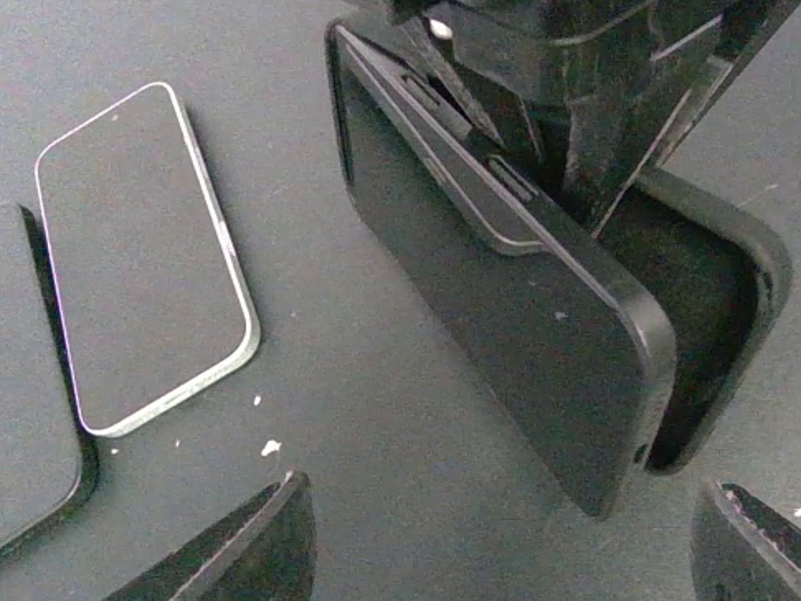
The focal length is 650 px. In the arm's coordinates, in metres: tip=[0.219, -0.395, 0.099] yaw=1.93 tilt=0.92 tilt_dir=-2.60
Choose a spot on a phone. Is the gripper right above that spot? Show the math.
Phone: pixel (157, 311)
Going straight down, the gripper lands at: (581, 562)
Offset right in the image ≈ -0.150 m
Offset up in the image ≈ 0.085 m
Image right, in the arm's axes = (cos(yaw), sin(yaw)) = (cos(1.93), sin(1.93)) = (-0.352, 0.936)
Image up, in the arm's axes = (-sin(yaw), cos(yaw)) = (-0.936, -0.352)
Move = offset right × image right + offset up × image up = -0.150 × (-0.352, 0.936) + 0.085 × (-0.936, -0.352) = (-0.027, -0.170) m
Target = tip + move = (0.219, -0.395) + (-0.027, -0.170) = (0.192, -0.565) m
Distance to move = √((-0.027)² + (-0.170)²) = 0.172 m
Lined up (within 0.02 m)? 0.172 ≥ 0.02, so no
